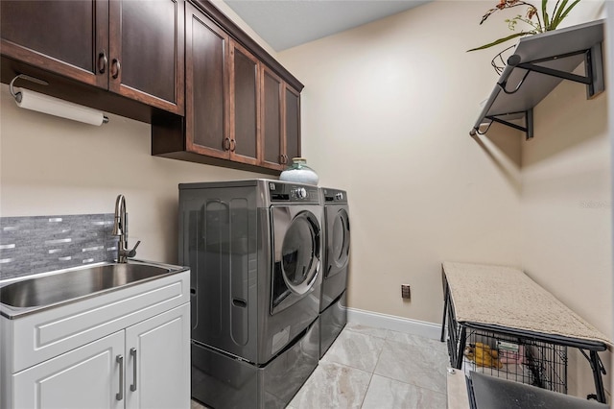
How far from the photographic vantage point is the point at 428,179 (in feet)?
7.72

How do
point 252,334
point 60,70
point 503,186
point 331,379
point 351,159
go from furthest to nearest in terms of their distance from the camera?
point 351,159, point 503,186, point 331,379, point 252,334, point 60,70

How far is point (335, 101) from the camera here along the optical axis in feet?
8.94

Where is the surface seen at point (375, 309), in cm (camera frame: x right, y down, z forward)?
(67, 103, 254)

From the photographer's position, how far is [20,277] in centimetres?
111

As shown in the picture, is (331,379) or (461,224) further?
(461,224)

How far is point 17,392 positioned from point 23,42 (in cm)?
112

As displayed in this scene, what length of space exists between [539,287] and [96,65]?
2644 millimetres

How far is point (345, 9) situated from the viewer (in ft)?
7.75

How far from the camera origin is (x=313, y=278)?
1.81 meters

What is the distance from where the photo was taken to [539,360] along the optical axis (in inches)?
62.3

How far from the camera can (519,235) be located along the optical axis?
2064 mm

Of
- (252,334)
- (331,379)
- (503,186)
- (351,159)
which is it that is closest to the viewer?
(252,334)

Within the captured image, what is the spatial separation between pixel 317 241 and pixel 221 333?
0.84 metres

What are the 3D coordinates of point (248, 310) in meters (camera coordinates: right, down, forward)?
(-0.30, 0.55, 1.34)

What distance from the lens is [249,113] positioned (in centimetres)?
206

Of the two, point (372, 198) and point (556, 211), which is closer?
point (556, 211)

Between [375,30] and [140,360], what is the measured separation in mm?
3088

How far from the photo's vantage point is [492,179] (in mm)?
2148

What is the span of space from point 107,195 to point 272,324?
1.16 m

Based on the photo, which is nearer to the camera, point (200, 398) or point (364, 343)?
point (200, 398)

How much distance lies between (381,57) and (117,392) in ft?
9.87

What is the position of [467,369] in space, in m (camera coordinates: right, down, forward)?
(0.98, 1.01, 1.58)
